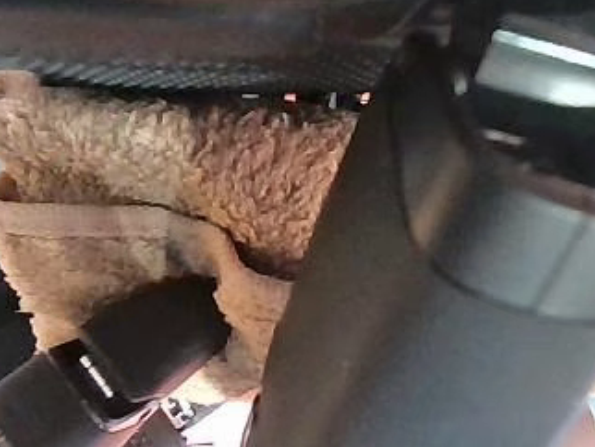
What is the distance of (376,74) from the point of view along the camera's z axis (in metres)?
0.073

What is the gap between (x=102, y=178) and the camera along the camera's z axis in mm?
96

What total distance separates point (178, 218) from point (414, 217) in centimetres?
5.7

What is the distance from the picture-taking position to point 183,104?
8.7cm

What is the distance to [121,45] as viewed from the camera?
2.35 inches

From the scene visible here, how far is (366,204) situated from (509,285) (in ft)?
0.055

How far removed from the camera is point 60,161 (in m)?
0.090

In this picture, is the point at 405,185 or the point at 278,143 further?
the point at 278,143

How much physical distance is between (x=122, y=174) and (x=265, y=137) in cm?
2.5

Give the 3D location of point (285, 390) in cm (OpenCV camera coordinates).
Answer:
(-0.2, 2.3, 7.6)

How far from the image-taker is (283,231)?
3.51 inches

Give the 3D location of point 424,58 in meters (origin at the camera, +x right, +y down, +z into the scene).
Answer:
(0.013, -0.017, 0.060)

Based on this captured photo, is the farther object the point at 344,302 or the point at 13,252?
the point at 13,252

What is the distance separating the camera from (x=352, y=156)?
0.068m

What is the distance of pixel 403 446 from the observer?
65mm

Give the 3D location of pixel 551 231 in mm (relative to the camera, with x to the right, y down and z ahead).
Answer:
(22, 1, 51)

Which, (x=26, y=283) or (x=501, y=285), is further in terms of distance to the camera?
(x=26, y=283)

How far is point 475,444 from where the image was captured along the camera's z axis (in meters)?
0.063

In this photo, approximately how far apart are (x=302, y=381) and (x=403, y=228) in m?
0.027

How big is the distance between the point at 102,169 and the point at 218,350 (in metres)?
0.045

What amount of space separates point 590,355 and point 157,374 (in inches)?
2.90
